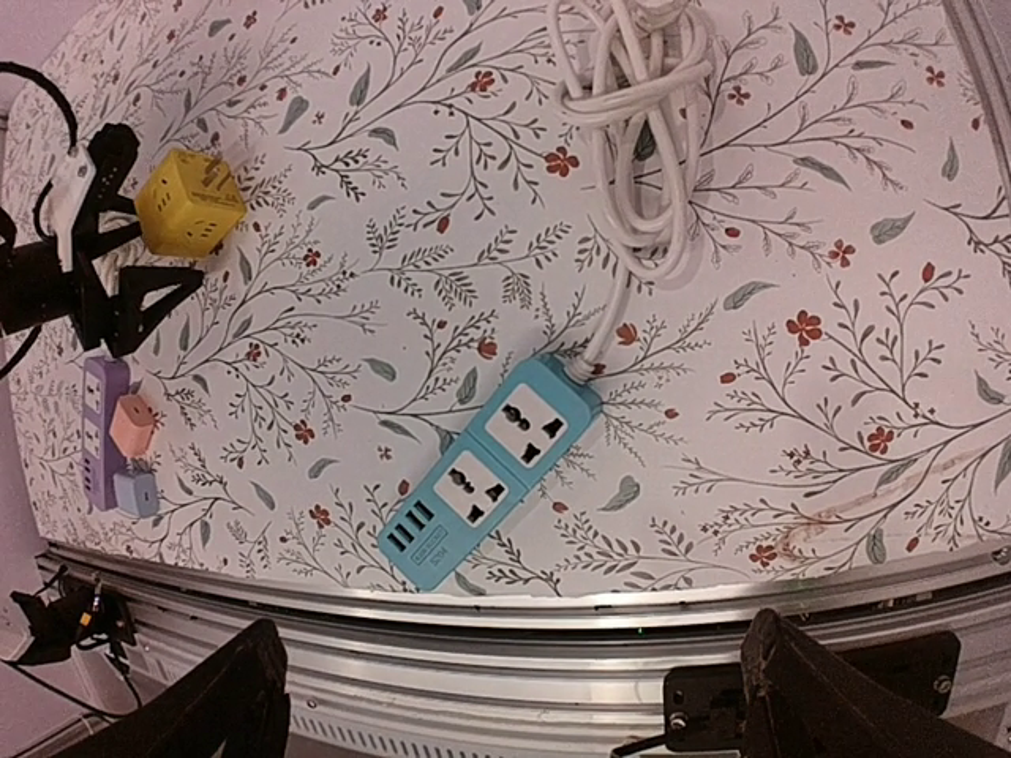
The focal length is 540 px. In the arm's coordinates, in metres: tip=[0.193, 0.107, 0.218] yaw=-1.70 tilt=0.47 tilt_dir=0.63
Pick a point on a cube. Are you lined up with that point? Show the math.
Cube: pixel (191, 204)
Going straight down, the gripper lands at: (637, 435)
Error right in the image ≈ -0.284 m
Error up in the image ≈ 0.155 m
Image right, in the arm's axes = (cos(yaw), sin(yaw)) = (cos(-1.70), sin(-1.70)) = (-0.129, -0.992)
Image up, in the arm's axes = (-sin(yaw), cos(yaw)) = (0.992, -0.129)
Move = error right × image right + error up × image up = -0.284 × (-0.129, -0.992) + 0.155 × (0.992, -0.129) = (0.190, 0.262) m
New position = tip + move = (0.193, 0.107) + (0.190, 0.262) = (0.383, 0.369) m
Distance to move = √(0.190² + 0.262²) = 0.324 m
Lined up (within 0.02 m)? 0.324 ≥ 0.02, so no
